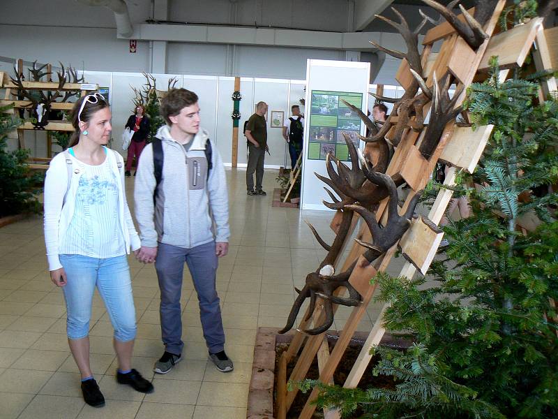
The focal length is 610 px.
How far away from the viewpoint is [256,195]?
12219 mm

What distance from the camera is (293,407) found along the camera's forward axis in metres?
3.20

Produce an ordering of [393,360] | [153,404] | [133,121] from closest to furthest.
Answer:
[393,360] < [153,404] < [133,121]

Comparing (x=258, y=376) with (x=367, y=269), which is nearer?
(x=367, y=269)

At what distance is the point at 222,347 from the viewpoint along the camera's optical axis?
382cm

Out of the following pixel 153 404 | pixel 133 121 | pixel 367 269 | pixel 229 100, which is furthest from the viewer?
pixel 229 100

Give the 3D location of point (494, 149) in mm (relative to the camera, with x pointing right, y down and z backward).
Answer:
(784, -220, -2213)

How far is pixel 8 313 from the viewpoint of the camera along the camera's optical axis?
15.2ft

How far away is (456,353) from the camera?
2.14m

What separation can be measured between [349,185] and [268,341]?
1.62 metres

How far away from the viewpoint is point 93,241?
304cm

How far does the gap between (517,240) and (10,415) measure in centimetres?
260

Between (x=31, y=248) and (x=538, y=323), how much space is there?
5.99 metres

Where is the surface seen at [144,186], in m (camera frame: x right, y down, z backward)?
(-0.75, -0.13, -3.37)

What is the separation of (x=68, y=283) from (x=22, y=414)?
2.45 ft

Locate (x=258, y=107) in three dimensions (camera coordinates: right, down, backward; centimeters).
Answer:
(-41, -201, -1205)

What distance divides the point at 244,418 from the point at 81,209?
1378 mm

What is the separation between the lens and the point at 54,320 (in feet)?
14.9

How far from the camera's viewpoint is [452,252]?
2178 mm

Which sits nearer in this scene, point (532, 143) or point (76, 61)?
point (532, 143)

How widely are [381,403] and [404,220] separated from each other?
72 cm

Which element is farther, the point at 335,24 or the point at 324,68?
the point at 335,24

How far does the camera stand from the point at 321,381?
2463mm
